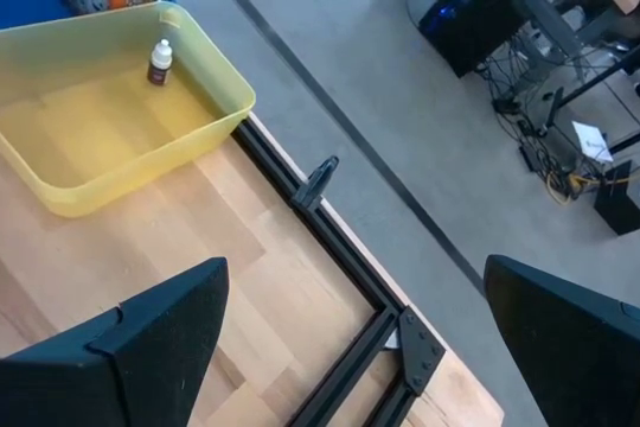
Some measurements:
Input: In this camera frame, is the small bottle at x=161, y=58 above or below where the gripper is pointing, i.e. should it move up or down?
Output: Up, in its own frame.
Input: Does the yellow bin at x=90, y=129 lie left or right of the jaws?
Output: Going by the photo, left.
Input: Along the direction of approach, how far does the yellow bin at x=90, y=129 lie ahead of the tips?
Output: About 9.2 inches.
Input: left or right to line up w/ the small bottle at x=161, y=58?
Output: It's left for the small bottle at x=161, y=58.
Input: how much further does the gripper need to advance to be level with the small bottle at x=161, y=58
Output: The small bottle at x=161, y=58 is 11.0 inches ahead.
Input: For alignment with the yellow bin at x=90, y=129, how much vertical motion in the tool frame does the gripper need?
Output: Just 0.2 inches up.
